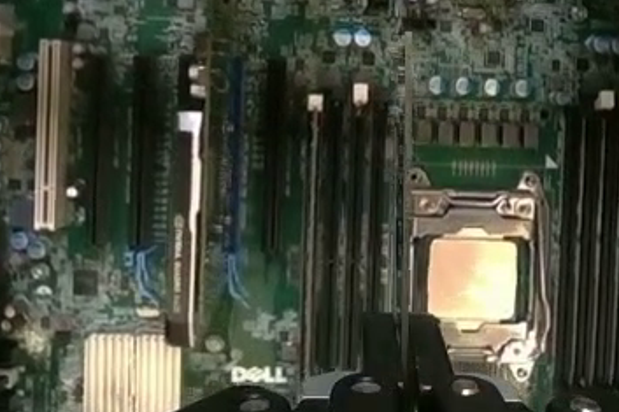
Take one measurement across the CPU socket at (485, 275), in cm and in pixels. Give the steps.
True size ≈ 6.6 cm
Endpoints: (412, 277), (547, 274)
Size in pixels = √((547 − 412)² + (277 − 274)²) = 135 px
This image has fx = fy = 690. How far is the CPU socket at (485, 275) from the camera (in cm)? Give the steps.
Distance = focal length × true size / size in pixels = 690 × 6.6 / 135 = 33.7 cm
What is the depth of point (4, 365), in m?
0.318
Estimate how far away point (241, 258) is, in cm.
32.7
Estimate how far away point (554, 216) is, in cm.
33.7
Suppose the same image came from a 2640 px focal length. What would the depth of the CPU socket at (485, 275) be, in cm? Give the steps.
Distance = focal length × true size / size in pixels = 2640 × 6.6 / 135 = 129.1 cm
